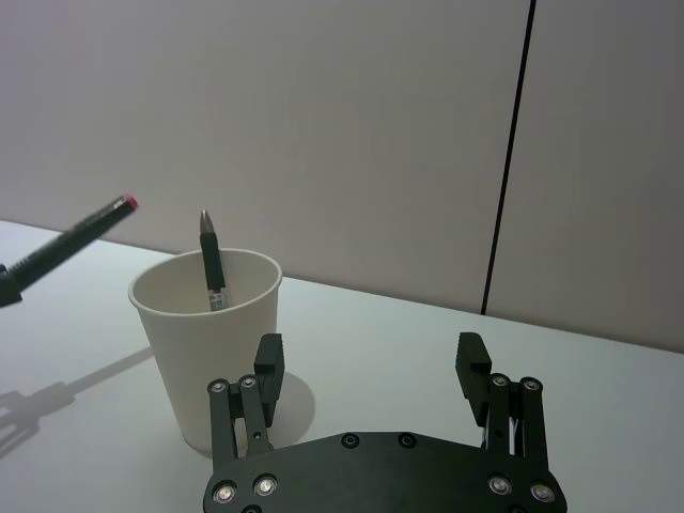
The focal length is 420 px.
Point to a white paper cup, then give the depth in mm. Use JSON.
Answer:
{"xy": [205, 337], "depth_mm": 222}

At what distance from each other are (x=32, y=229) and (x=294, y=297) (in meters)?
0.462

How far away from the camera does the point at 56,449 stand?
27.2 cm

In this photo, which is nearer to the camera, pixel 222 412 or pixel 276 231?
pixel 222 412

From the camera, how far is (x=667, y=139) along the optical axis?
0.325 m

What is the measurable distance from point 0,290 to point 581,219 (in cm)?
43.3

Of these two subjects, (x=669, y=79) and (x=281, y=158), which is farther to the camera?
(x=281, y=158)

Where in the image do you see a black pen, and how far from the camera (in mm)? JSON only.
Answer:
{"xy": [71, 241], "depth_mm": 283}

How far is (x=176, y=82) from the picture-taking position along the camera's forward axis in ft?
1.514

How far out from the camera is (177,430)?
28.9 centimetres

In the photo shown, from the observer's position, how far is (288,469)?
10.7cm

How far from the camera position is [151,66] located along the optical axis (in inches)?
18.31

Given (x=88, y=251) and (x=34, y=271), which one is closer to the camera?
(x=34, y=271)

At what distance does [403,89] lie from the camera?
381 millimetres

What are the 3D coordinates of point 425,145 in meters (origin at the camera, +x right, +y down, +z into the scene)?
(0.077, -0.104, 0.394)

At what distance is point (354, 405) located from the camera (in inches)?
12.41

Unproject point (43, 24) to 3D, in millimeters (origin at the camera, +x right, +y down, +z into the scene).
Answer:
(-358, -277, 495)

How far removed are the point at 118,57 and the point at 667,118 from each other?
1.788ft

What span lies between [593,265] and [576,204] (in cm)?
6.1
